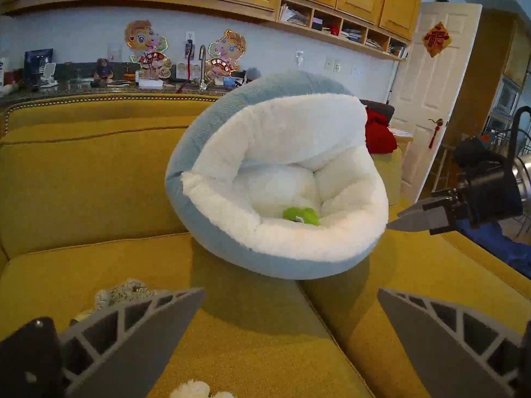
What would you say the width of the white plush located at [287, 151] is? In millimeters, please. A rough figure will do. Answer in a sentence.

From the image, the width of the white plush located at [287, 151] is estimated at 241 millimeters.

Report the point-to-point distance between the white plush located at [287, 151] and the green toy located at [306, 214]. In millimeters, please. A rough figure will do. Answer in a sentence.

The distance separating the white plush located at [287, 151] and the green toy located at [306, 214] is roughly 127 millimeters.

